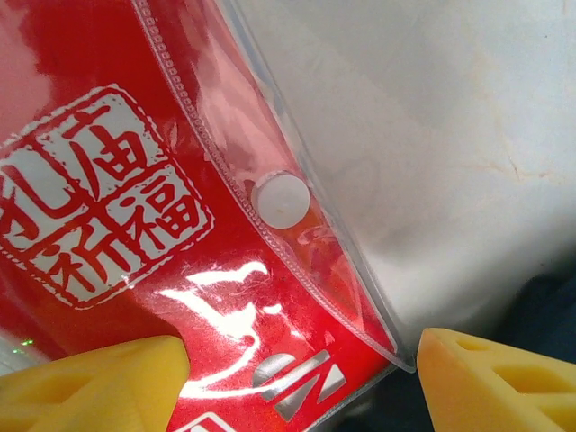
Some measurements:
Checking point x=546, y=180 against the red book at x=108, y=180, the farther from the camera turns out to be point x=546, y=180.
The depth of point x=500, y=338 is 14.1 centimeters.
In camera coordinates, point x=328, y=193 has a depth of 9.2 centimeters.
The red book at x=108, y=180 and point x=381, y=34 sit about 6.8 centimeters from each other.
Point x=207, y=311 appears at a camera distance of 9.0 centimeters.
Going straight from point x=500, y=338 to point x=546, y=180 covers 6.6 centimeters.
